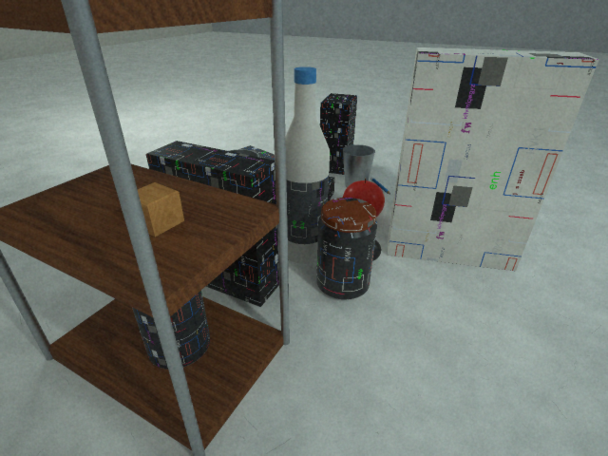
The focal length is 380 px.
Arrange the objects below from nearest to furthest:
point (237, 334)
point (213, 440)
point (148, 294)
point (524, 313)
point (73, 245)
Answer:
point (148, 294)
point (73, 245)
point (213, 440)
point (237, 334)
point (524, 313)

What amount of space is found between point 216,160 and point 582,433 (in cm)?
51.2

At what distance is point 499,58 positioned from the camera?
467 millimetres

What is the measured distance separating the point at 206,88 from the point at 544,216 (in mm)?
1494

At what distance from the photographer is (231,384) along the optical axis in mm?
420

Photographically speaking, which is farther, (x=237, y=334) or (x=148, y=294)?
(x=237, y=334)

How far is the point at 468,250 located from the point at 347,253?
239 mm

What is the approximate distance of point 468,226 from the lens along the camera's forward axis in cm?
59.5

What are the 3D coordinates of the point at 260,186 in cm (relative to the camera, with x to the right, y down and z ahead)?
(-5.3, -5.1, 46.1)

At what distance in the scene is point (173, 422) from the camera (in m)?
0.383

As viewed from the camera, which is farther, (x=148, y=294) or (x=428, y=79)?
(x=428, y=79)

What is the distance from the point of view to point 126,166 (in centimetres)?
20.4

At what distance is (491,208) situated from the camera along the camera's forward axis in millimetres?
572

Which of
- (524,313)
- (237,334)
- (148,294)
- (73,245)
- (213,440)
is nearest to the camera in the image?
(148,294)

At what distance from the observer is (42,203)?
38.5 cm

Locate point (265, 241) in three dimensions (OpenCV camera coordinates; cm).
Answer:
(-5.2, 1.9, 50.8)

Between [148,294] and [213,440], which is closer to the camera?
[148,294]

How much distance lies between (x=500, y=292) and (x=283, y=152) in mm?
428

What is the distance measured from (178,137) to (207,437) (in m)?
0.983

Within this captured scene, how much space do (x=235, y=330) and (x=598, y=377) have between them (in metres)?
0.447

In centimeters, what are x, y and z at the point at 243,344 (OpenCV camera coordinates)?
(-7.5, 14.5, 46.8)

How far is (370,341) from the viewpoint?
0.495 metres

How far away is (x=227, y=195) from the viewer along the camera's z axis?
40.4cm
